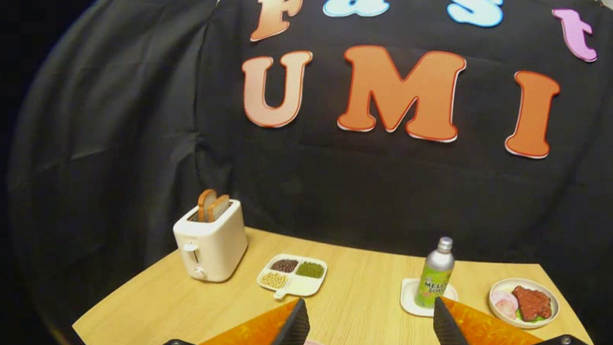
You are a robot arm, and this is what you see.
The scene depth at the table seen at x=373, y=296 is 468 millimeters.
The distance from the camera to the spot at x=354, y=130 exceeds that to the spot at x=397, y=344 by 390 millimeters.
From where the picture was taken, the spot at x=231, y=38 is about 850 millimeters away.
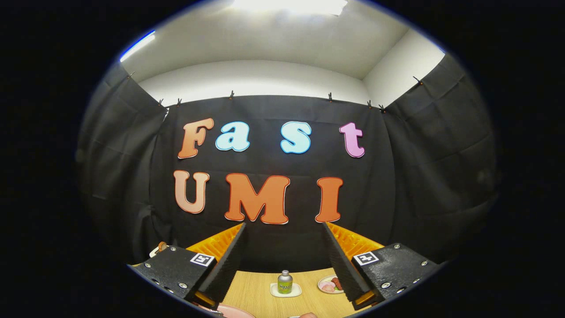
The scene depth at the spot at x=390, y=175 is 795 millimeters.
From where the picture was taken, the spot at x=352, y=68 is about 1689 millimeters away.
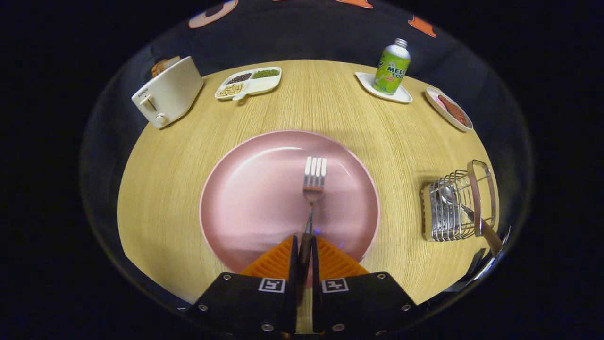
The scene depth at the fork seen at x=314, y=177 is 183 millimeters.
From where the picture was taken, the spot at x=271, y=195 is about 176 millimeters away.
